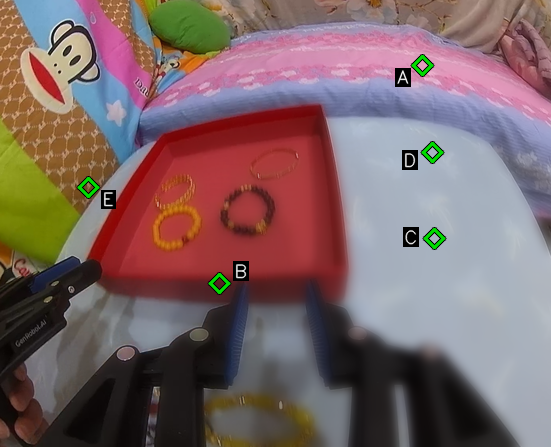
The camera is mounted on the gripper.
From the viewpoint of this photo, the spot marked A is 42.0 centimeters away.
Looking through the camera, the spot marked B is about 15.6 centimeters away.
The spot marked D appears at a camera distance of 26.2 centimeters.
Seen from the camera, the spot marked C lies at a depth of 19.0 centimeters.
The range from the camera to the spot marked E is 35.5 centimeters.
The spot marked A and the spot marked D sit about 36.1 centimeters from each other.
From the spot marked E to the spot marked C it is 52.2 centimeters.
